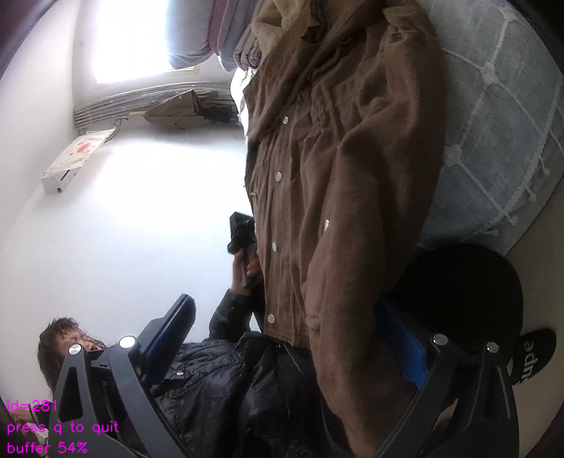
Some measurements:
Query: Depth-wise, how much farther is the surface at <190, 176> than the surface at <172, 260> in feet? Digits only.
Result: 1.6
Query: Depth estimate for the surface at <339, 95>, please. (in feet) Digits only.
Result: 0.7
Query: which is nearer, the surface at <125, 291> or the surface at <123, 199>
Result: surface at <125, 291>
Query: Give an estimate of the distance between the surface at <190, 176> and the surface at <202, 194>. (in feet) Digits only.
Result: 0.8
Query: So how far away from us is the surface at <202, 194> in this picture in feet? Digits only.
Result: 5.3
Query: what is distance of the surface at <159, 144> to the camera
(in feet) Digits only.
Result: 6.0
